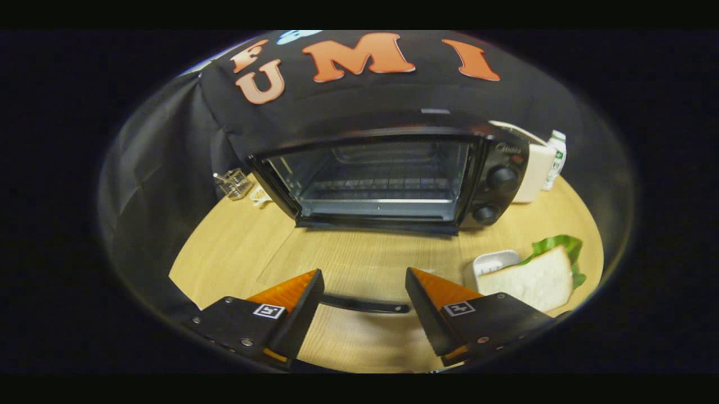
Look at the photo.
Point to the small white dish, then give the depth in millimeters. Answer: (495, 262), 200 millimetres
